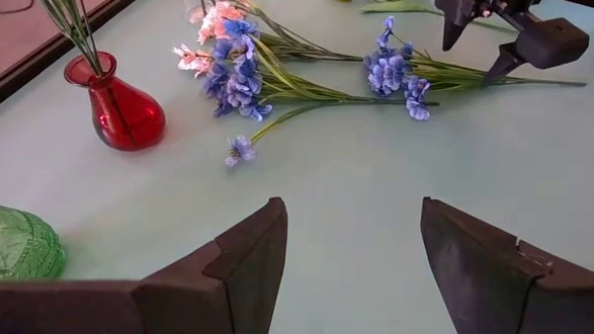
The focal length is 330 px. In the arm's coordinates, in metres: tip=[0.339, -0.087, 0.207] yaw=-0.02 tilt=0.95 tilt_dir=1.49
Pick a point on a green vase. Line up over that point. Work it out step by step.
Green vase: at (32, 254)
Going straight down, the gripper lands at: (317, 312)
Error right in the image ≈ -0.225 m
Error up in the image ≈ 0.031 m
Image right, in the arm's axes = (cos(yaw), sin(yaw)) = (cos(-0.02), sin(-0.02)) = (1.000, -0.020)
Image up, in the arm's axes = (-sin(yaw), cos(yaw)) = (0.020, 1.000)
Move = error right × image right + error up × image up = -0.225 × (1.000, -0.020) + 0.031 × (0.020, 1.000) = (-0.224, 0.036) m
Target = tip + move = (0.339, -0.087) + (-0.224, 0.036) = (0.115, -0.051) m
Length of the move = √((-0.224)² + 0.036²) = 0.227 m
Lined up before moving (within 0.02 m)? 0.227 ≥ 0.02, so no
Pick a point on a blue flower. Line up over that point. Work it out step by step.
Blue flower: at (241, 151)
Going straight down, the gripper lands at: (317, 312)
Error right in the image ≈ -0.084 m
Error up in the image ≈ 0.149 m
Image right, in the arm's axes = (cos(yaw), sin(yaw)) = (cos(-0.02), sin(-0.02)) = (1.000, -0.020)
Image up, in the arm's axes = (-sin(yaw), cos(yaw)) = (0.020, 1.000)
Move = error right × image right + error up × image up = -0.084 × (1.000, -0.020) + 0.149 × (0.020, 1.000) = (-0.081, 0.151) m
Target = tip + move = (0.339, -0.087) + (-0.081, 0.151) = (0.258, 0.064) m
Length of the move = √((-0.081)² + 0.151²) = 0.171 m
Lined up before moving (within 0.02 m)? 0.171 ≥ 0.02, so no
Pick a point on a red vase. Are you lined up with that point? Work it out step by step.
Red vase: at (129, 120)
Going straight down, the gripper lands at: (317, 312)
Error right in the image ≈ -0.198 m
Error up in the image ≈ 0.169 m
Image right, in the arm's axes = (cos(yaw), sin(yaw)) = (cos(-0.02), sin(-0.02)) = (1.000, -0.020)
Image up, in the arm's axes = (-sin(yaw), cos(yaw)) = (0.020, 1.000)
Move = error right × image right + error up × image up = -0.198 × (1.000, -0.020) + 0.169 × (0.020, 1.000) = (-0.195, 0.173) m
Target = tip + move = (0.339, -0.087) + (-0.195, 0.173) = (0.144, 0.086) m
Length of the move = √((-0.195)² + 0.173²) = 0.261 m
Lined up (within 0.02 m)? 0.261 ≥ 0.02, so no
